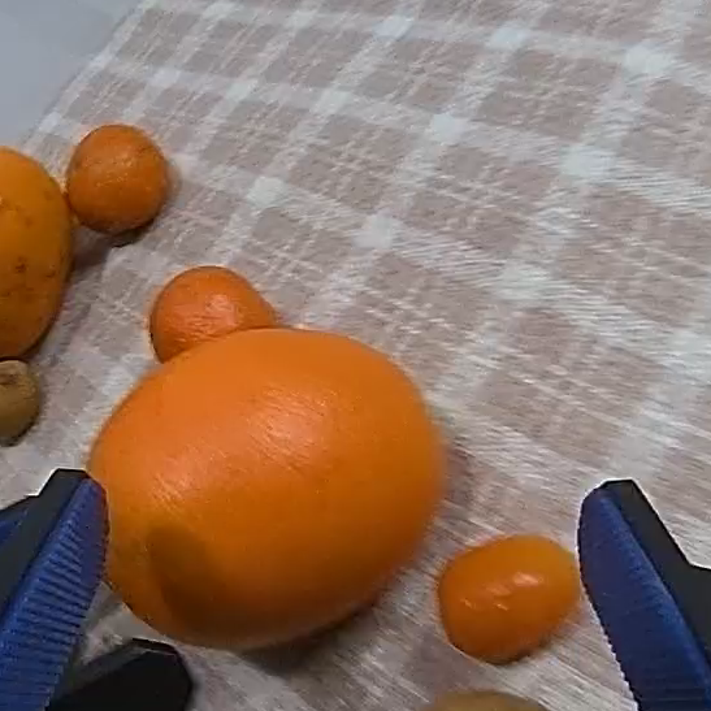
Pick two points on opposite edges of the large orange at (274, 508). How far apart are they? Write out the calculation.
True span ≈ 6.1 cm
Edges: (242, 333), (299, 636)
Span in pixels = √((299 − 242)² + (636 − 333)²) = 308 px
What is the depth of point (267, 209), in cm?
25.4
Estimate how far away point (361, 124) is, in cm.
25.4
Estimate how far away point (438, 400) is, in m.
0.190
